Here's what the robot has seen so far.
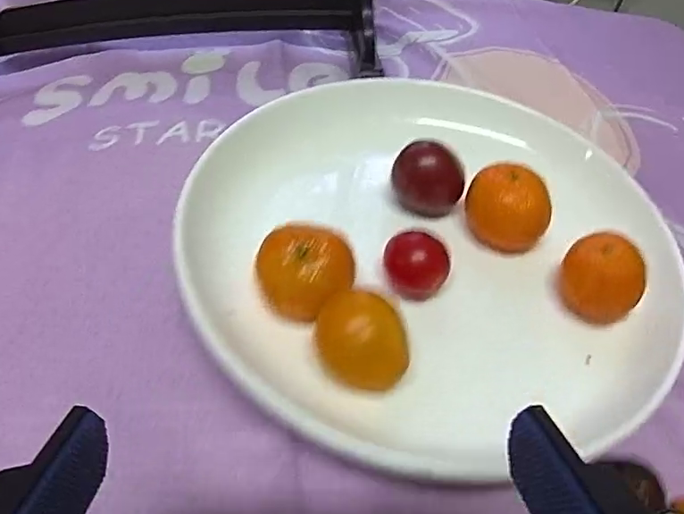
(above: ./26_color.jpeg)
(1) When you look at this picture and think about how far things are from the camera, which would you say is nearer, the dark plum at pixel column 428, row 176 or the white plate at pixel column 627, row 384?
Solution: The white plate
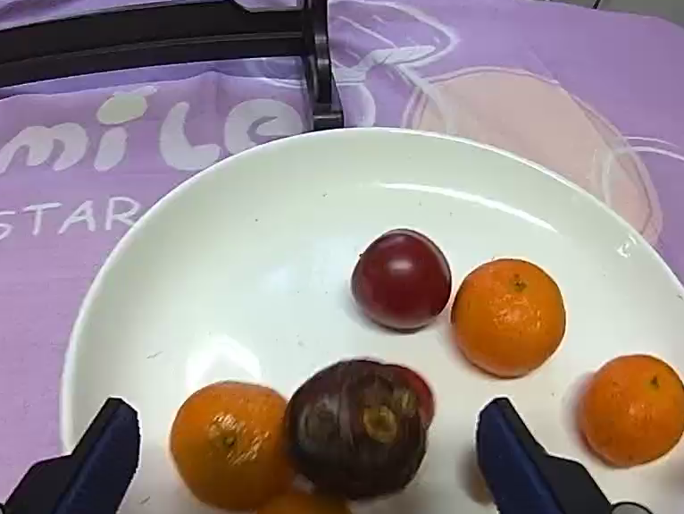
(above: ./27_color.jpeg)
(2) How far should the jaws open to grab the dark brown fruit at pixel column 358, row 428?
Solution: Around 4.2 centimeters
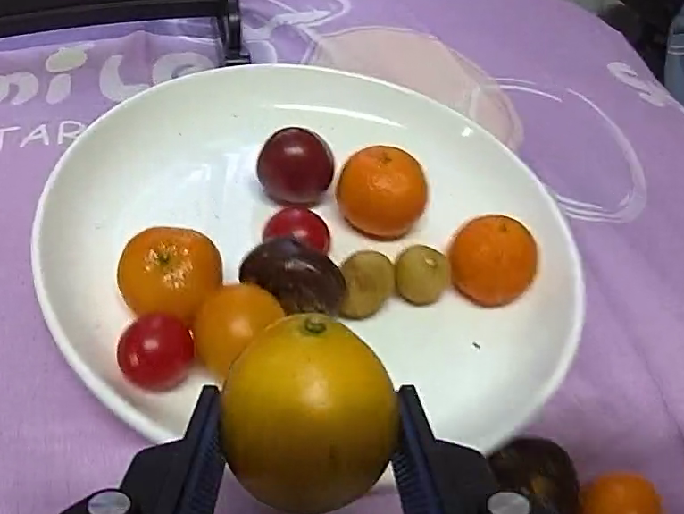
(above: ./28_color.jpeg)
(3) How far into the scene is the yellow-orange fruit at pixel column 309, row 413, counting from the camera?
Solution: Around 9.6 centimeters
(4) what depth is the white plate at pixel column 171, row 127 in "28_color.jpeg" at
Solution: Around 29.0 centimeters
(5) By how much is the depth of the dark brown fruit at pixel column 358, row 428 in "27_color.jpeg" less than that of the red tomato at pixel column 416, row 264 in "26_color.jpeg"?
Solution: 9.2 centimeters
